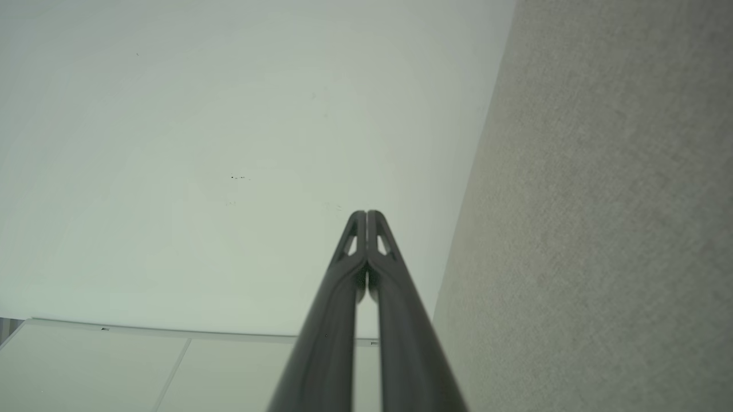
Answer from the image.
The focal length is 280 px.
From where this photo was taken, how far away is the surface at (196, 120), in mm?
586 mm
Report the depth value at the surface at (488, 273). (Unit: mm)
328 mm
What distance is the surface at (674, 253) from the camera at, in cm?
12.4 cm
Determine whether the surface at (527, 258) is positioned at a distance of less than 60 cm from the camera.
Yep
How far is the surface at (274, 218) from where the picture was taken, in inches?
28.1 in
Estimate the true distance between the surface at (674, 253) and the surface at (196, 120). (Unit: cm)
71.1 cm
